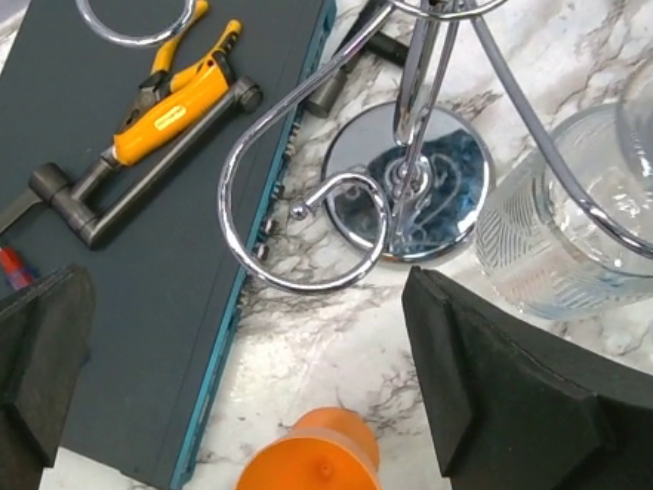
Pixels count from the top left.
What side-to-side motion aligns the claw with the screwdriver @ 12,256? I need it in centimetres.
21.5 to the left
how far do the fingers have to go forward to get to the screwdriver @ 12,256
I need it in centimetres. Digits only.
20.4
